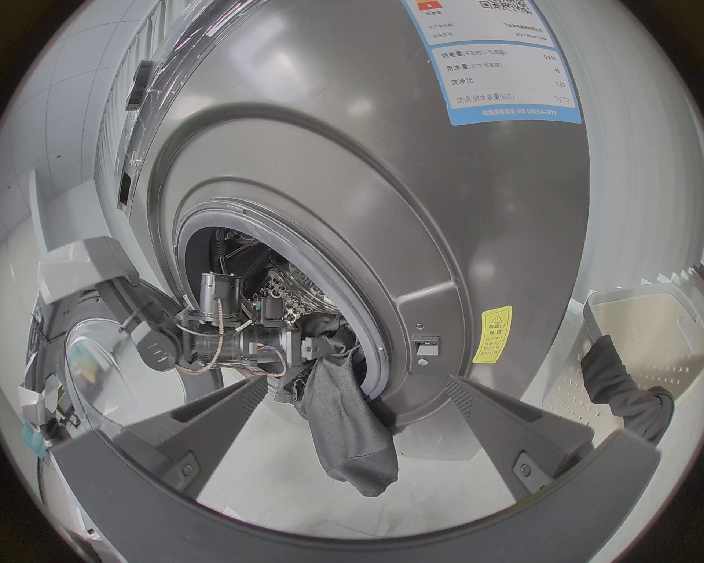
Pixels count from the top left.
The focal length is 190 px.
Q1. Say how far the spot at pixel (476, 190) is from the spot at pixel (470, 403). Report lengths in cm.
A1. 9.6 cm

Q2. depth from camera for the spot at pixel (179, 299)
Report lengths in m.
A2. 0.287 m

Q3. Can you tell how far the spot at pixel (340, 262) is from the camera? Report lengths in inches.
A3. 4.9 in

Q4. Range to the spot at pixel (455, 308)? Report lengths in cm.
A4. 11.0 cm

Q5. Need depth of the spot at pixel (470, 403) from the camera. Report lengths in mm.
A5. 72 mm

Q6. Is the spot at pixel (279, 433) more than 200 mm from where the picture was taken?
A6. yes

